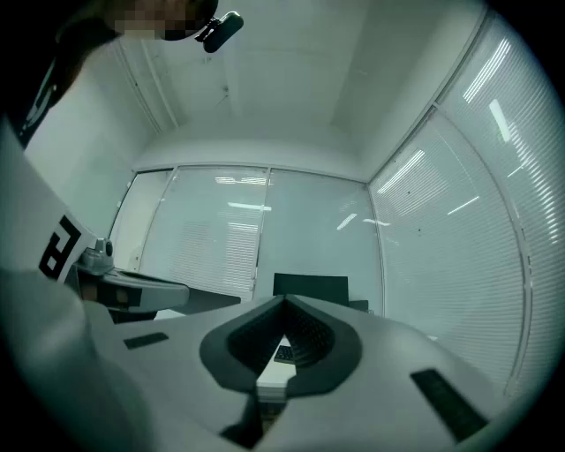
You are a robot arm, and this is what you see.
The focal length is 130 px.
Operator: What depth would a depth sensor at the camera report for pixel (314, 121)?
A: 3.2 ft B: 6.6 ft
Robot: B: 6.6 ft
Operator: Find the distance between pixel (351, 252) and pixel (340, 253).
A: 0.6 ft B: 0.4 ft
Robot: B: 0.4 ft
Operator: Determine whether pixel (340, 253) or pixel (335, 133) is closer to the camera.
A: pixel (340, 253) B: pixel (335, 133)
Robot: A: pixel (340, 253)
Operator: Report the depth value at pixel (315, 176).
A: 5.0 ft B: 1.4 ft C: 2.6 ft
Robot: A: 5.0 ft
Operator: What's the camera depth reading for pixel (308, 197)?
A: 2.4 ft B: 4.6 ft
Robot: B: 4.6 ft
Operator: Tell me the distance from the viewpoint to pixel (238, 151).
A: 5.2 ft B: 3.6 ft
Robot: A: 5.2 ft
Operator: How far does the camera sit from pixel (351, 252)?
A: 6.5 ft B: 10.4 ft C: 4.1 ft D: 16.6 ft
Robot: C: 4.1 ft
